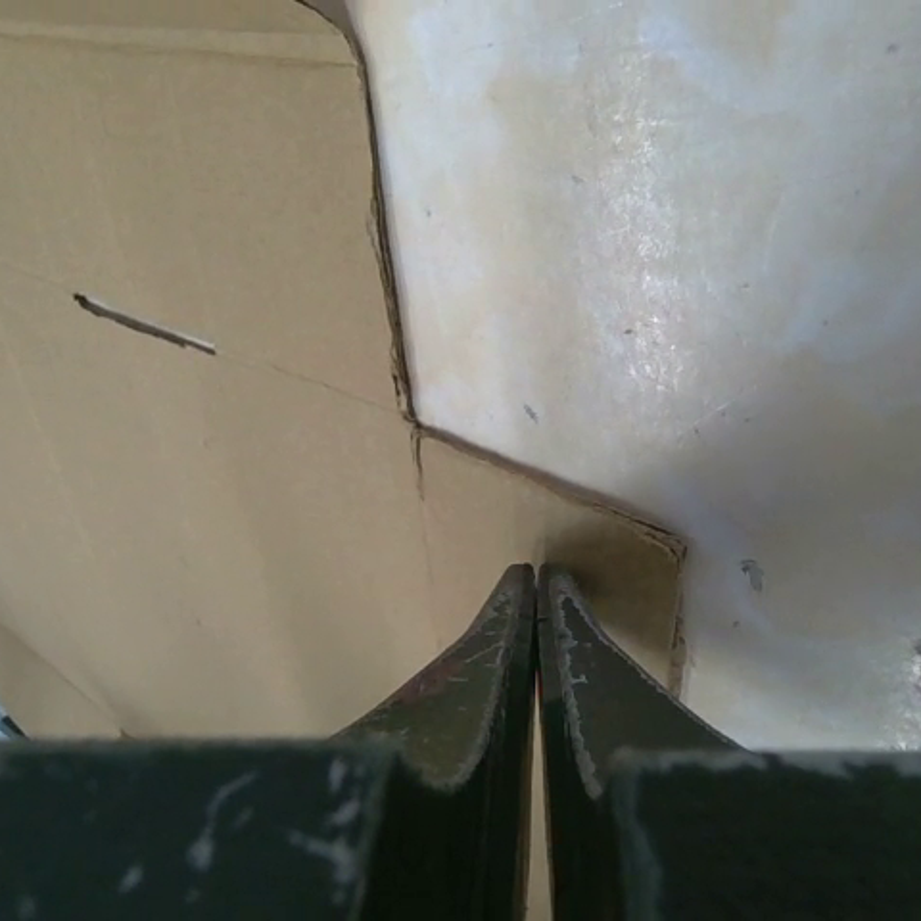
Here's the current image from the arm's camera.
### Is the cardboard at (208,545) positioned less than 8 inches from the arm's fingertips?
yes

